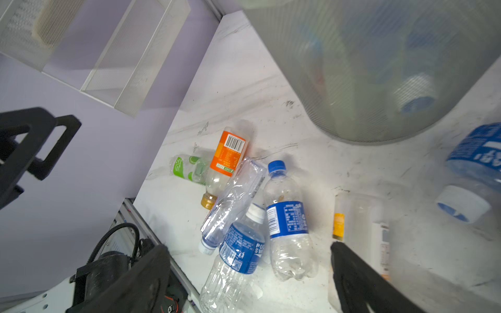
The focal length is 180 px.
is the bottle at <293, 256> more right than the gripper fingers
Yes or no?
Yes.
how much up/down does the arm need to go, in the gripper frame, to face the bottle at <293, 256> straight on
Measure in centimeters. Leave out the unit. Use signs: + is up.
-12.1
